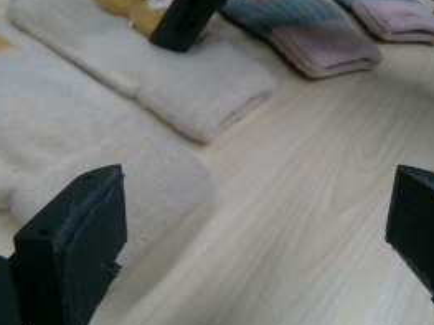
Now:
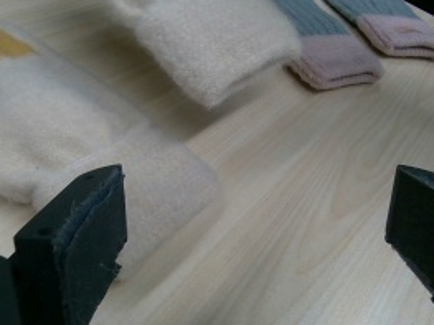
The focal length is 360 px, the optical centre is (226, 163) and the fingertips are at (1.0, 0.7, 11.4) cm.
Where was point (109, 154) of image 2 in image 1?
[94, 153]
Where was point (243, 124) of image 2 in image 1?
[236, 117]
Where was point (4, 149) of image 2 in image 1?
out of view
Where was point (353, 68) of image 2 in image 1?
[350, 55]
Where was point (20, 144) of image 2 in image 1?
out of view
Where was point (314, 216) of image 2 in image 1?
[313, 212]
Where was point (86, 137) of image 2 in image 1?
[68, 136]
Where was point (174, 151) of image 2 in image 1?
[163, 148]
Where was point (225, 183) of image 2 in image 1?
[218, 180]
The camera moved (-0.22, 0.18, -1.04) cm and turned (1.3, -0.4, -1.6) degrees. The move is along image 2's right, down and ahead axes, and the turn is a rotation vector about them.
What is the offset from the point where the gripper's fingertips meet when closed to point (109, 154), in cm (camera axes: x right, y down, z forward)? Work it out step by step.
Match in image 1: (94, 153)
Lens distortion: small
Corrected for the turn = (94, 153) rotated by (-1.3, 0.4, 1.6) degrees = (97, 158)
Parallax in x = 97 - 109 = -12 px
Pixels from centre = 97 - 226 = -129 px
Depth = (focal length * move right - pixels from centre * move ahead) / parallax = (360 * (-0.22) - (-129) * (-1.04)) / (-12) = (-79.2 - 134.16) / (-12) = -213.36 / (-12) = 17.8 cm
Right of the camera = (x - centre x) * depth / focal length = (109 - 226) * 17.8 / 360 = -5.8 cm
Down from the camera = (y - centre y) * depth / focal length = (154 - 163) * 17.8 / 360 = -0.4 cm
Offset = (right, down, depth) - fingertips = (-5.8, -0.4, 17.8) - (1.0, 0.7, 11.4) = (-6.8, -1.1, 6.4) cm
Would the fingertips close on that exact spot? no
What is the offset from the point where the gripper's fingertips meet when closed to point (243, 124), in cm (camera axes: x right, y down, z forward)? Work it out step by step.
Match in image 1: (236, 117)
Lens distortion: small
Corrected for the turn = (236, 117) rotated by (-1.3, 0.4, 1.6) degrees = (240, 126)
Parallax in x = 240 - 243 = -3 px, too small to triangulate
Depth by eye: about 22.8 cm
Right of the camera = (x - centre x) * depth / focal length = (243 - 226) * 22.8 / 360 = 1.1 cm
Down from the camera = (y - centre y) * depth / focal length = (124 - 163) * 22.8 / 360 = -2.5 cm
Offset = (right, down, depth) - fingertips = (1.1, -2.5, 22.8) - (1.0, 0.7, 11.4) = (0.1, -3.2, 11.4) cm
Would the fingertips close on that exact spot? no
